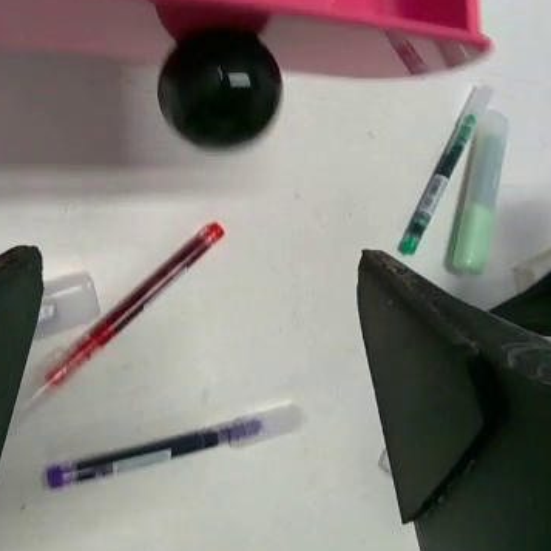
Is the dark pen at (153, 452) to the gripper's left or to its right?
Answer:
left
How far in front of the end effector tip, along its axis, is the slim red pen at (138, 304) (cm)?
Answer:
~6.4 centimetres
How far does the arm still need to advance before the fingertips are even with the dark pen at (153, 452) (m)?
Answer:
~0.007 metres
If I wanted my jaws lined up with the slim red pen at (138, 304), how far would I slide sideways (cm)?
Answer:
3.4 centimetres to the left
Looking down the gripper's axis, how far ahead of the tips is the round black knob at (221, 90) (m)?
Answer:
~0.025 metres
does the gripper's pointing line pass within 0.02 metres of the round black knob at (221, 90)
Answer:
no
